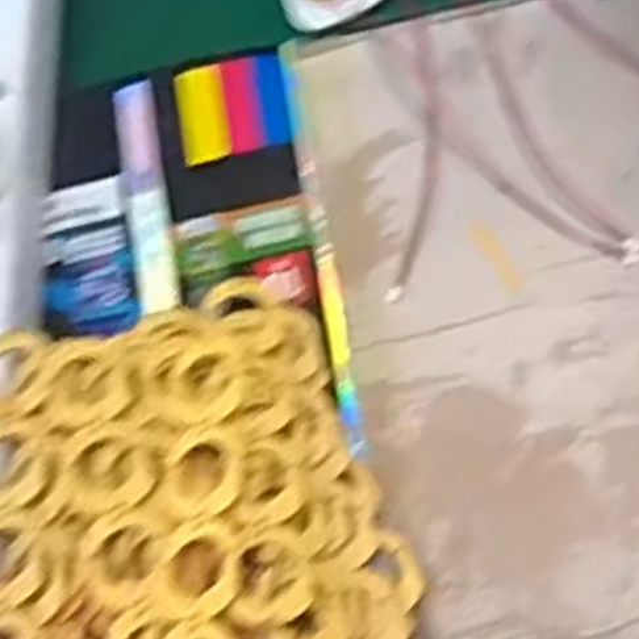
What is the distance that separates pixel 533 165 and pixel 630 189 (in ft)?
0.15

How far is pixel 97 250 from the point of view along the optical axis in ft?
1.61

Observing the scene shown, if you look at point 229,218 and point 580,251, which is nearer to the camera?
point 580,251

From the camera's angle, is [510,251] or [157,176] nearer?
[510,251]

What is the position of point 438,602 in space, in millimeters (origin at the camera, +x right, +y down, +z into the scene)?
(45, 109, 376)

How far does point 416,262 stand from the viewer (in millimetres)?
449

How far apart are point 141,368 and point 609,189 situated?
8.43 inches

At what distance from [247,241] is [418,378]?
106 mm

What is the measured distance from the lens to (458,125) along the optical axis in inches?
18.38

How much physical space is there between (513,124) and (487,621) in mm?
225

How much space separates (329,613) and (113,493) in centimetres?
9.7

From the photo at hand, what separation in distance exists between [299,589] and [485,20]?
0.28 metres

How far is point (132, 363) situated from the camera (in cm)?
42.7

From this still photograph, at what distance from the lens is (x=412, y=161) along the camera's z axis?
468 mm

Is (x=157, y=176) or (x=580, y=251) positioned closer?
(x=580, y=251)

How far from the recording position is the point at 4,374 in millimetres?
437

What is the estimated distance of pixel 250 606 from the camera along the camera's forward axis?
356 mm

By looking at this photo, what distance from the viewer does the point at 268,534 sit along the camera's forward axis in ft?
1.23

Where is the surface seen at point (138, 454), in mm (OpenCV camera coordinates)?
(-69, 53, 403)

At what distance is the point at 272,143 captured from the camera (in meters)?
0.49

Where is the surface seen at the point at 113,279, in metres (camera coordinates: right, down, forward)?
(-0.092, -0.016, 0.484)
